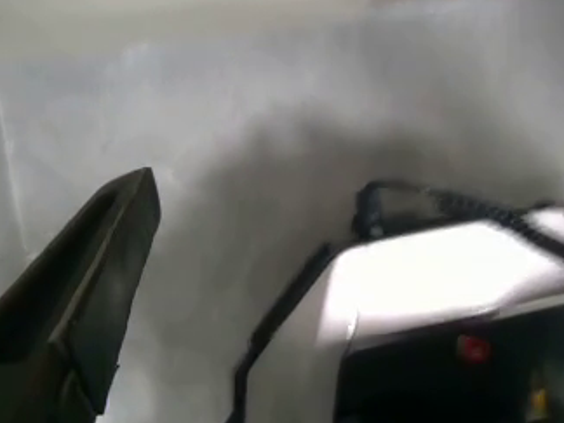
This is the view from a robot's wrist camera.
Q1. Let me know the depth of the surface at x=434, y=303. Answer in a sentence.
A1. The surface at x=434, y=303 is at a depth of 52 centimetres.

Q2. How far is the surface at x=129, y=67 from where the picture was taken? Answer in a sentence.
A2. Measured from the camera, the surface at x=129, y=67 is 69 centimetres away.

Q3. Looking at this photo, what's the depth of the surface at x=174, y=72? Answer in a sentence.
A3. Along the camera's viewing axis, the surface at x=174, y=72 is 70 centimetres out.

